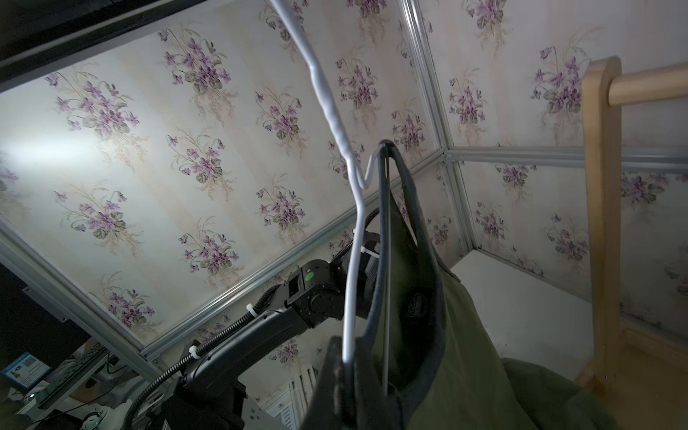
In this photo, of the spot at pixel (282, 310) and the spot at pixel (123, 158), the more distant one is the spot at pixel (123, 158).
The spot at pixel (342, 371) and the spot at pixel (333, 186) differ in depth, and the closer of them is the spot at pixel (342, 371).
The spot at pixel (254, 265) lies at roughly 0.679 m from the camera.
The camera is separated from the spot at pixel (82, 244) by 0.522 m.
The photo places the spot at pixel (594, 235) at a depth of 0.331 m.
